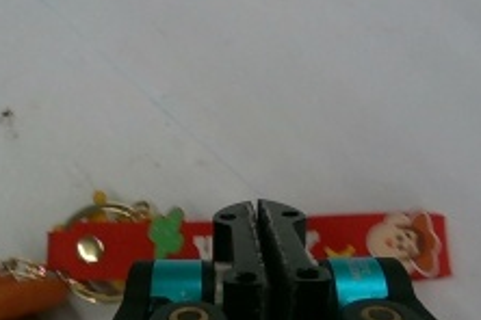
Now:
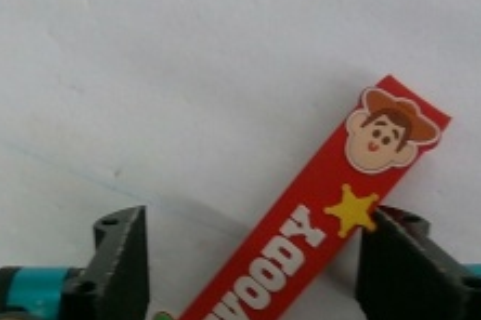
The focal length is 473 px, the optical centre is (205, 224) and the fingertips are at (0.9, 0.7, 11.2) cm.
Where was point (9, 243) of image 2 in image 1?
[71, 115]
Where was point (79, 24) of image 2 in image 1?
out of view
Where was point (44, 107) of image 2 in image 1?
[135, 37]
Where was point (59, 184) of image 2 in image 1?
[122, 89]
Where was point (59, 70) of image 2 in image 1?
[156, 17]
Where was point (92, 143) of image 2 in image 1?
[156, 71]
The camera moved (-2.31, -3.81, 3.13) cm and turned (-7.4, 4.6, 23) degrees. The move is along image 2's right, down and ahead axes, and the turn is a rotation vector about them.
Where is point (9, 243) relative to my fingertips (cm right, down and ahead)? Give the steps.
In image 1: (71, 115)
Lens distortion: small
Corrected for the turn = (71, 115) rotated by (7.4, -4.6, -23) degrees = (-22, 120)
Disparity in y = 120 - 243 = -123 px
Pixels from centre = 120 - 224 = -104 px
Depth = (focal length * move down - pixels from centre * move ahead) / disparity = (473 * (-3.81) - (-104) * 3.13) / (-123) = (-1802.13 - (-325.52)) / (-123) = -1476.61 / (-123) = 12.0 cm
Right of the camera = (x - centre x) * depth / focal length = (9 - 205) * 12.0 / 473 = -5.0 cm
Down from the camera = (y - centre y) * depth / focal length = (243 - 224) * 12.0 / 473 = 0.5 cm
Offset = (right, down, depth) - fingertips = (-5.0, 0.5, 12.0) - (0.9, 0.7, 11.2) = (-5.9, -0.2, 0.8) cm
Between the fingers? no
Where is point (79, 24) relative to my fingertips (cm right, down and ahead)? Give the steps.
In image 1: out of view, so can't triangulate
Depth ≈ 12.0 cm
Right of the camera = (x - centre x) * depth / focal length = (79 - 205) * 12.0 / 473 = -3.2 cm
Down from the camera = (y - centre y) * depth / focal length = (24 - 224) * 12.0 / 473 = -5.1 cm
Offset = (right, down, depth) - fingertips = (-3.2, -5.1, 12.0) - (0.9, 0.7, 11.2) = (-4.1, -5.8, 0.8) cm
Between the fingers? no
